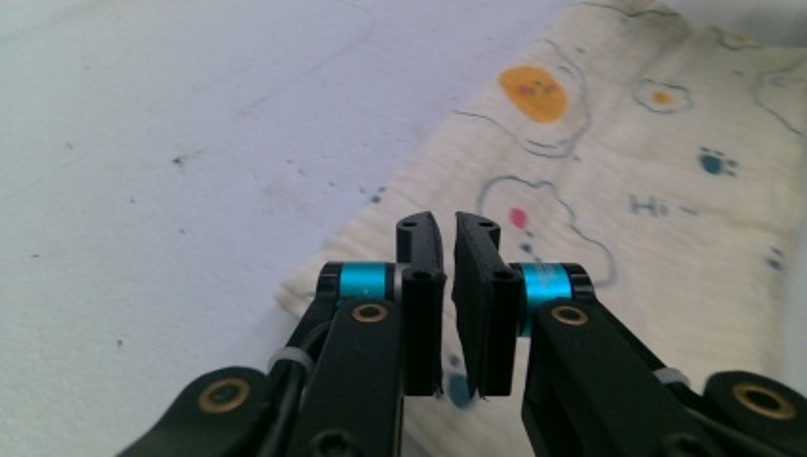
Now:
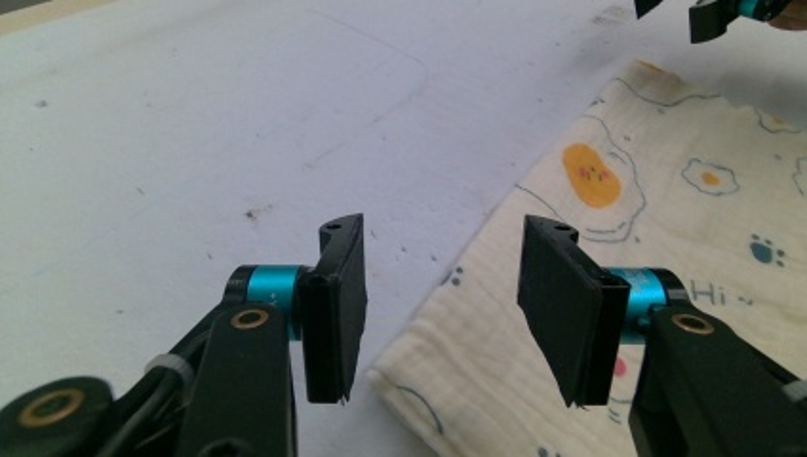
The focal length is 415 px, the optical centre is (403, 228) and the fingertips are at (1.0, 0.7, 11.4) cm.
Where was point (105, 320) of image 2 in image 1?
[20, 264]
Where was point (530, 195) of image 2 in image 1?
[467, 116]
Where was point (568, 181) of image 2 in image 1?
[509, 99]
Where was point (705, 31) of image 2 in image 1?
out of view
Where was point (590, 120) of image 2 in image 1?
[538, 42]
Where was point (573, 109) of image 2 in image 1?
[524, 42]
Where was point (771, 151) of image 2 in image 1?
[731, 67]
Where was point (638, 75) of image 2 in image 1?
out of view
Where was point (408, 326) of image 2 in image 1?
[322, 245]
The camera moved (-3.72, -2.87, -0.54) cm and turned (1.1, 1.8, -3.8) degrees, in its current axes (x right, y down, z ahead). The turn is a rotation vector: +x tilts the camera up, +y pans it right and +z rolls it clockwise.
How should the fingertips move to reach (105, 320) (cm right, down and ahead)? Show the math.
Same point in image 1: (20, 264)
Lens distortion: small
Without the rotation = (20, 264) rotated by (-1.1, -1.8, 3.8) degrees = (-7, 247)
Shift in x = -7 - 105 = -112 px
Pixels from centre = -7 - 403 = -410 px
Depth = (focal length · move right - pixels from centre · move ahead) / shift = (415 · (-3.72) - (-410) · (-0.54)) / (-112) = (-1543.8 - 221.4) / (-112) = -1765.2 / (-112) = 15.8 cm
Right of the camera = (x - centre x) · depth / focal length = (105 - 403) · 15.8 / 415 = -11.3 cm
Down from the camera = (y - centre y) · depth / focal length = (320 - 228) · 15.8 / 415 = 3.5 cm
Offset = (right, down, depth) - fingertips = (-11.3, 3.5, 15.8) - (1.0, 0.7, 11.4) = (-12.3, 2.8, 4.4) cm
Between the fingers? no
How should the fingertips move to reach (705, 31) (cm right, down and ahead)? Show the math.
Same point in image 1: out of view, so can't triangulate
Depth ≈ 22.1 cm
Right of the camera ≈ 16.3 cm
Down from the camera ≈ -10.6 cm
Offset = (right, down, depth) - fingertips = (16.3, -10.6, 22.1) - (1.0, 0.7, 11.4) = (15.3, -11.3, 10.7) cm
Between the fingers? no
